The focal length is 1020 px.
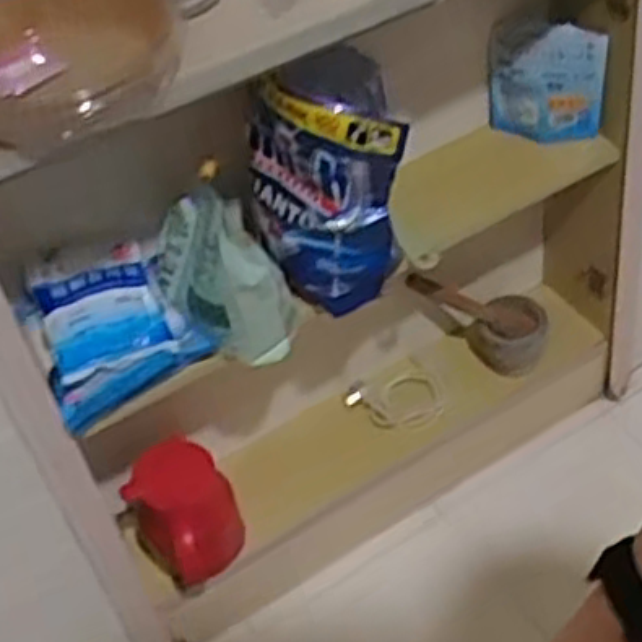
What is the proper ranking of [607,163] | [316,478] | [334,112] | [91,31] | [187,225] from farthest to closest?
[316,478], [607,163], [187,225], [334,112], [91,31]

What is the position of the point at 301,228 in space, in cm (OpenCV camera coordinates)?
(-1.9, -9.2, 101.2)

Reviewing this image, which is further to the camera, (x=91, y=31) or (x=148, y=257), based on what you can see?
(x=148, y=257)

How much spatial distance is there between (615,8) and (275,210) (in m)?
0.44

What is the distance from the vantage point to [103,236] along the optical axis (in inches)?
40.54

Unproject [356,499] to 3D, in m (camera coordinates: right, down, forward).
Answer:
(0.048, 0.236, 1.374)

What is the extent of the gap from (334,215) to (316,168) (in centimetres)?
5.8

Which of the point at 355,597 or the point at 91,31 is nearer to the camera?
the point at 91,31

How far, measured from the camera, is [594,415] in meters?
1.48

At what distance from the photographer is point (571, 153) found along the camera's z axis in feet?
3.89

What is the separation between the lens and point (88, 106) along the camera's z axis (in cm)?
72.5

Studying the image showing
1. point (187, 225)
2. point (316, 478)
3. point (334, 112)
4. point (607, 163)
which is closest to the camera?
point (334, 112)

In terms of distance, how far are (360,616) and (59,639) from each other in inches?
15.04

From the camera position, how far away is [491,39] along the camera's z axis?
3.777ft

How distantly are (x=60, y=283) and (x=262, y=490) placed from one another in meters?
0.44

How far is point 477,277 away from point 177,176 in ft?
1.83

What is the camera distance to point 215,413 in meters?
1.33

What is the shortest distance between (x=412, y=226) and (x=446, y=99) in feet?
0.61

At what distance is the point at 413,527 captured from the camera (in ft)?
4.67

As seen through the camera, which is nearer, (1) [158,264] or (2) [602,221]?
(1) [158,264]

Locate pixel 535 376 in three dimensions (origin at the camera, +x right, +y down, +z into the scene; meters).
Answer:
(0.298, 0.077, 1.418)

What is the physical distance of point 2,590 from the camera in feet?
3.79

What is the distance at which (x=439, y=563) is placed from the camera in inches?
55.59
